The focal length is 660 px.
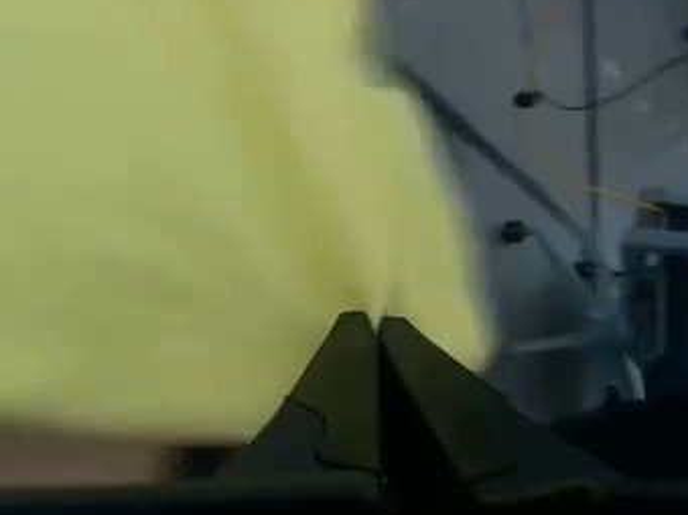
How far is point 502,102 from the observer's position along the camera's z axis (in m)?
2.064

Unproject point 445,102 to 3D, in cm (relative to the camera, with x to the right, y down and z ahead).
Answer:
(28.3, -43.5, 183.2)

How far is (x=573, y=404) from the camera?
1.814 meters

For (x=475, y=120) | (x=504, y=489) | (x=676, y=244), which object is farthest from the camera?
(x=475, y=120)

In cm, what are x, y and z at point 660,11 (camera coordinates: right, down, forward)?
(167.7, -130.8, 345.7)

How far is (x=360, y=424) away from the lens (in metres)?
0.069

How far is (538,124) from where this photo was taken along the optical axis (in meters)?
2.190

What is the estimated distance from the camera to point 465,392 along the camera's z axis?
0.076 metres

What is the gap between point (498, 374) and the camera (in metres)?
1.641

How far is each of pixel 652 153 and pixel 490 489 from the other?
3.115m

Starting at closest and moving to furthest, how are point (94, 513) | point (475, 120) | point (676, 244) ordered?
1. point (94, 513)
2. point (676, 244)
3. point (475, 120)

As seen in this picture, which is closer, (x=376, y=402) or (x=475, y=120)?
(x=376, y=402)

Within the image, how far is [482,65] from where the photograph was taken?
203.2 centimetres

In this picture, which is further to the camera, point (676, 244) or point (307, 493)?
point (676, 244)

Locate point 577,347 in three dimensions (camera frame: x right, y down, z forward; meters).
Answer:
(0.616, 0.238, 1.764)

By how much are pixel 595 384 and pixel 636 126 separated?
1.497 metres

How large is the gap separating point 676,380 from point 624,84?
1.803m

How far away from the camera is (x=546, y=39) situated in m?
2.407

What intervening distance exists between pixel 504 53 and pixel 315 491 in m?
2.291

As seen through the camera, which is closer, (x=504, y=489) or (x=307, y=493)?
(x=307, y=493)

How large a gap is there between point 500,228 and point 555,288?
0.279 metres

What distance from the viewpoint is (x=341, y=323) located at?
10.0 cm
